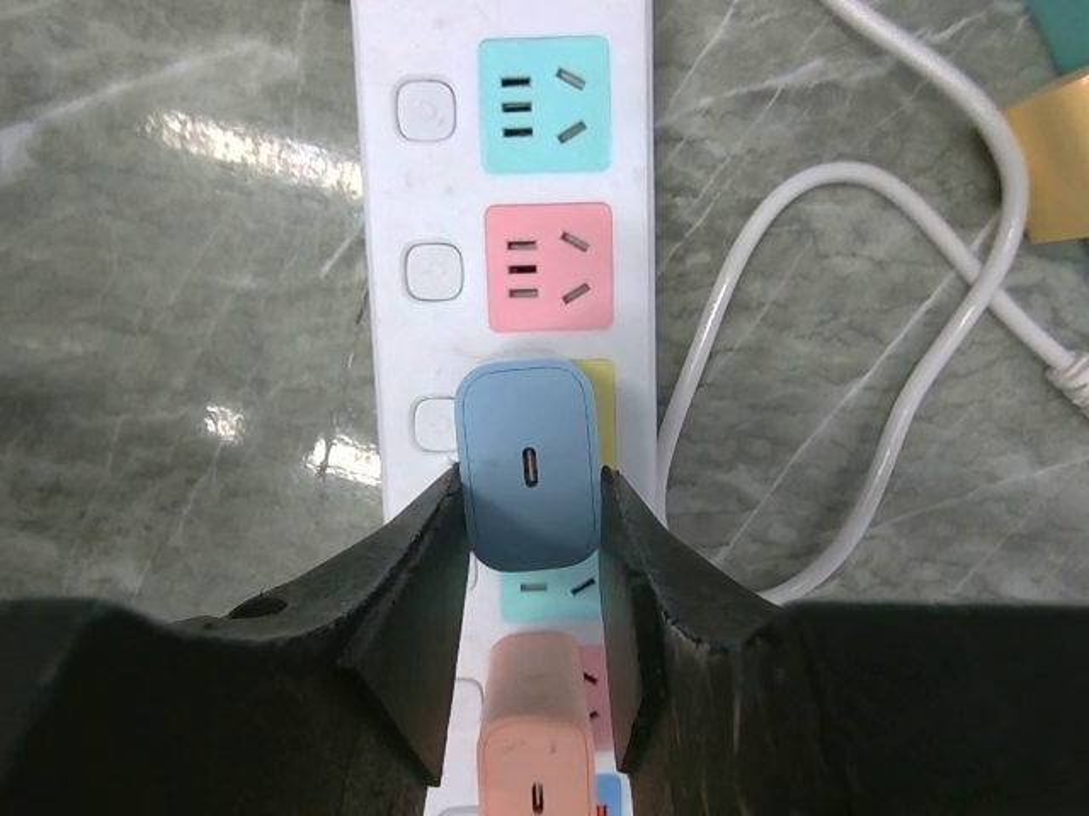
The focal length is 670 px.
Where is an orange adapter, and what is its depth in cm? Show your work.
Pixel: (535, 747)
Edge pixels: (482, 724), (589, 724)
Apparent size = 589 - 482 = 107 px
Physical size ≈ 2.5 cm
Distance = focal length · physical size / apparent size = 670 · 2.5 / 107 = 15.7 cm
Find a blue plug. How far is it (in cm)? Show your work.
Pixel: (528, 415)
Edge pixels: (521, 360), (538, 568)
Apparent size = √((538 - 521)² + (568 - 360)²) = 209 px
Physical size ≈ 4.2 cm
Distance = focal length · physical size / apparent size = 670 · 4.2 / 209 = 13.5 cm
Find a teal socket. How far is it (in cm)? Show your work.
Pixel: (547, 102)
Edge pixels: (543, 37), (548, 172)
Apparent size = √((548 - 543)² + (172 - 37)²) = 135 px
Physical size ≈ 3.4 cm
Distance = focal length · physical size / apparent size = 670 · 3.4 / 135 = 16.9 cm
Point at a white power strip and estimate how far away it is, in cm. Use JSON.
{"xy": [504, 109], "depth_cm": 17.4}
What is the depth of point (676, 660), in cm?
6.1
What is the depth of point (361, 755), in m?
0.072
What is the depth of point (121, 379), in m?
0.211
